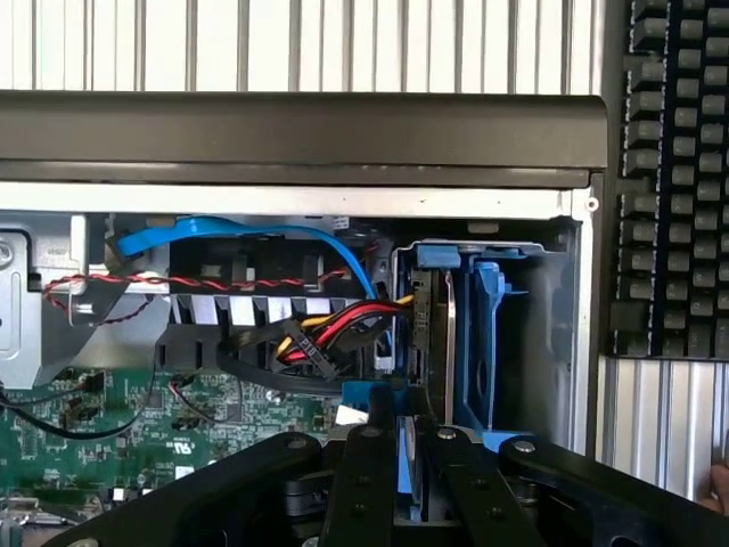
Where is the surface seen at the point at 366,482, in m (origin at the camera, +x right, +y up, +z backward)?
(0.000, -0.039, -0.084)

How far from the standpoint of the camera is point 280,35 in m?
0.35

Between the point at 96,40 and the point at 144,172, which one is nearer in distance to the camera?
the point at 144,172

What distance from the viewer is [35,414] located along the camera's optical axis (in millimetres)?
326

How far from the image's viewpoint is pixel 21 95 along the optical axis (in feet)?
0.56

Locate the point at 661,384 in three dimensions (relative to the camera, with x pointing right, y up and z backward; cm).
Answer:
(22.6, -8.1, -33.7)

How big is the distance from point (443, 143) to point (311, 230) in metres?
0.07

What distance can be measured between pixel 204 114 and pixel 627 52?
304 millimetres

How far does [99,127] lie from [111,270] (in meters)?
0.06

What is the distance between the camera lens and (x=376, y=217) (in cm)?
16.6

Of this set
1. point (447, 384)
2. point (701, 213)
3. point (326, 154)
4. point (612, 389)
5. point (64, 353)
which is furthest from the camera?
point (612, 389)

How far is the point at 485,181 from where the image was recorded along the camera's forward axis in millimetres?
164

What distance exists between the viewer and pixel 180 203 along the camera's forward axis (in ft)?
0.55

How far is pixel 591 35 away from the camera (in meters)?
0.34

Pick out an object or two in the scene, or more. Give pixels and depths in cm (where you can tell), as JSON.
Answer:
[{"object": "black keyboard", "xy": [673, 171], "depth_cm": 29.6}, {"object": "disk", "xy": [404, 451]}]

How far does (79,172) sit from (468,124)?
0.15 m

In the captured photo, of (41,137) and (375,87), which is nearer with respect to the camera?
(41,137)

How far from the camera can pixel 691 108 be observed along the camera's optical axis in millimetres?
296
